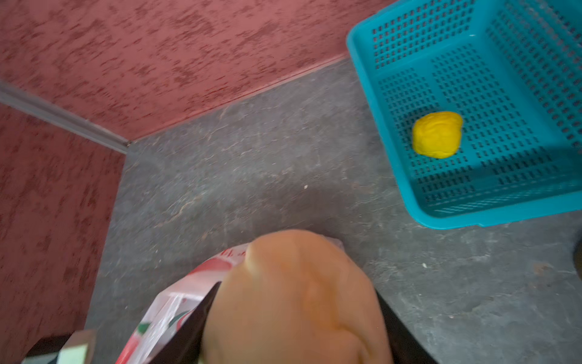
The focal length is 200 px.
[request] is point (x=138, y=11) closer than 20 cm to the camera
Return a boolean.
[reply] False
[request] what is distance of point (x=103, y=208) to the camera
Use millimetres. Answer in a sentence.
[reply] From the lens, point (x=103, y=208) is about 697 mm away.
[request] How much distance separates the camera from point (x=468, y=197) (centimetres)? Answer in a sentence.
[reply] Point (x=468, y=197) lies at roughly 31 cm from the camera.
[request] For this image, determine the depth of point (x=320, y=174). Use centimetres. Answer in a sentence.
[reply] Seen from the camera, point (x=320, y=174) lies at a depth of 42 cm.
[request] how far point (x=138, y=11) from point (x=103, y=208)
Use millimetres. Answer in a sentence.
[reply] Point (x=138, y=11) and point (x=103, y=208) sit about 608 mm from each other.
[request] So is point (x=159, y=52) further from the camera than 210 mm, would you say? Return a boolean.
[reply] True
